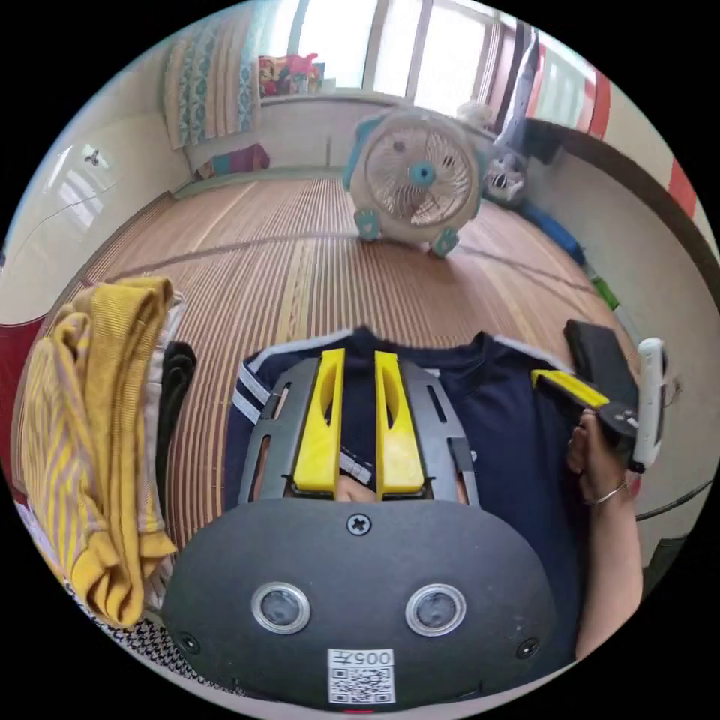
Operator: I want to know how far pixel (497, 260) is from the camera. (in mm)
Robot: Maybe 440 mm.
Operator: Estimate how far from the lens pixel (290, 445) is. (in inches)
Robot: Looks like 2.8 in.
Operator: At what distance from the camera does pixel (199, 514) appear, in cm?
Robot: Maybe 13.7 cm.
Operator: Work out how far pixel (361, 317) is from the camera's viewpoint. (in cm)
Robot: Its depth is about 28.0 cm.
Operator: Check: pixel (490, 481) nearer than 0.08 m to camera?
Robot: no
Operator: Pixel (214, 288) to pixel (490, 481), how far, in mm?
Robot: Around 474 mm.
